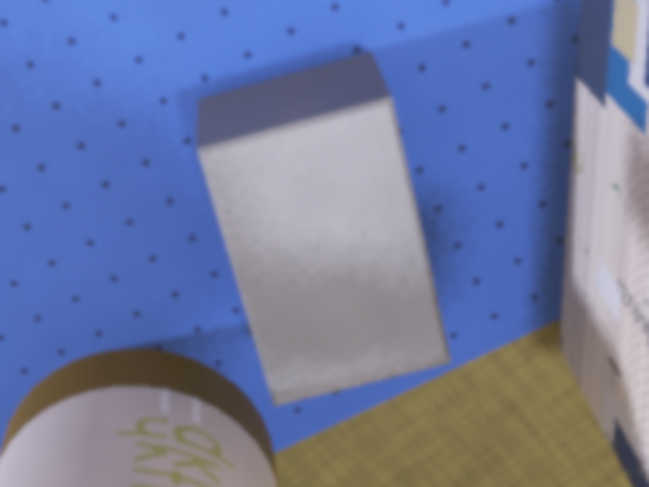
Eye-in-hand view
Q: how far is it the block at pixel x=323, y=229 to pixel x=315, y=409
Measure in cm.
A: distance from the block at pixel x=323, y=229 to pixel x=315, y=409 is roughly 5.7 cm
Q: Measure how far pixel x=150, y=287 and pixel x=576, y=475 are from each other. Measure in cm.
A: Measured point to point, pixel x=150, y=287 and pixel x=576, y=475 are 9.6 cm apart.
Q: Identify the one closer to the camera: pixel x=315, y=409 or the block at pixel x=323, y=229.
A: Looking at pixel x=315, y=409 and the block at pixel x=323, y=229, what sits nearer the lens is the block at pixel x=323, y=229.
